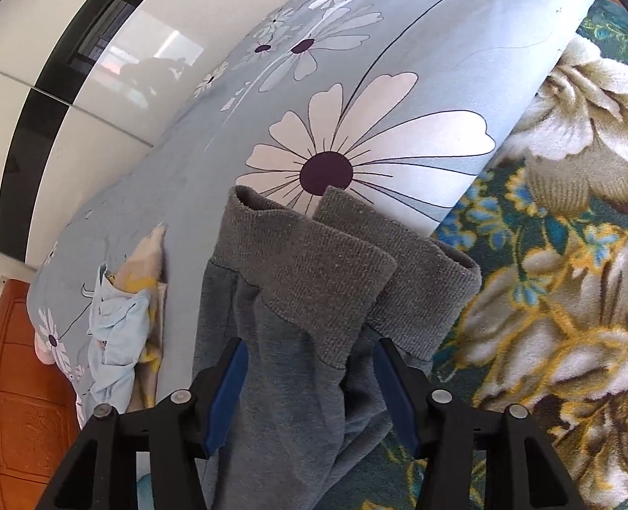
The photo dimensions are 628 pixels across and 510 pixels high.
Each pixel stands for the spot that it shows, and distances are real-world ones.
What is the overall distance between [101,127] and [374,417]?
1.536 metres

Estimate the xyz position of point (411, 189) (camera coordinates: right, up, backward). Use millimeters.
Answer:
(57, 39, -151)

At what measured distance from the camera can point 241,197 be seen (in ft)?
0.507

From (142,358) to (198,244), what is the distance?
0.530 ft

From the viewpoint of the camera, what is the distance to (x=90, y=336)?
59.9 centimetres

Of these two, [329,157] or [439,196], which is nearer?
[439,196]

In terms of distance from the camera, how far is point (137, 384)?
28.2 cm

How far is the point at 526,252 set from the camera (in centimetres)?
13.0

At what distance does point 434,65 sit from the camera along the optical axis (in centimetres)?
14.6

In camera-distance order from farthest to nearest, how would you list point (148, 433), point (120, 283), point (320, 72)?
point (120, 283) → point (320, 72) → point (148, 433)

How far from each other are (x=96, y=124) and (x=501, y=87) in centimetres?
152.7

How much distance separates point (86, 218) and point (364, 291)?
1.130m

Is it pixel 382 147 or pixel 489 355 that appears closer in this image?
pixel 489 355

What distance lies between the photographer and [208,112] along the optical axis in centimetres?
55.7

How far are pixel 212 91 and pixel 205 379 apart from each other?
30.61 inches

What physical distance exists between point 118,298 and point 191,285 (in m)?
0.145

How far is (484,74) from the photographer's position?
0.129 m

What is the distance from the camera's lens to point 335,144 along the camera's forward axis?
0.185m

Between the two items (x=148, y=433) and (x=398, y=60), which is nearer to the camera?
(x=148, y=433)

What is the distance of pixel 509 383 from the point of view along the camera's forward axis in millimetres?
113

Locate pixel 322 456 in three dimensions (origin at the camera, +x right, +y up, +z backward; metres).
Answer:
(0.006, -0.121, -0.134)

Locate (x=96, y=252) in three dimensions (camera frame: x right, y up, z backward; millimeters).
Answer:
(-715, 22, -702)

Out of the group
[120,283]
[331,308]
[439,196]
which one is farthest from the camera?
[120,283]
